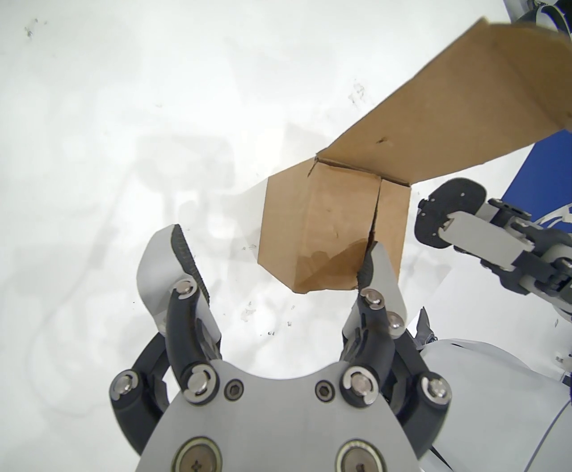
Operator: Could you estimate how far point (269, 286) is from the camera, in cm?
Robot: Approx. 20.6 centimetres
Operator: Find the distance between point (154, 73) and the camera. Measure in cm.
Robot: Approx. 14.8 centimetres
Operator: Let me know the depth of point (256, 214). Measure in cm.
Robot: Approx. 19.2 centimetres
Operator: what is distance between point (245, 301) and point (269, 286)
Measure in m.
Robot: Approx. 0.026 metres
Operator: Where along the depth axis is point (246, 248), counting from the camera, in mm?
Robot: Approx. 193 millimetres
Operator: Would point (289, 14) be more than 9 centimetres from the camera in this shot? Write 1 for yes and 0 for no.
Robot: 1
